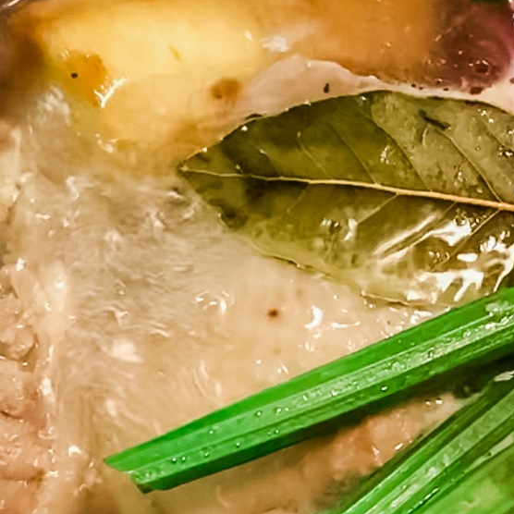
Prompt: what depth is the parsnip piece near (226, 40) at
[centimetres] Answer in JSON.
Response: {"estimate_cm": 31.2}

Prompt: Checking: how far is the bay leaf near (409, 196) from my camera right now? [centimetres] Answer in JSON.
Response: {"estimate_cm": 30.4}

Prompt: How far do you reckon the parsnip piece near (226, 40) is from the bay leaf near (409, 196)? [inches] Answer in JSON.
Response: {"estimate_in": 1.8}

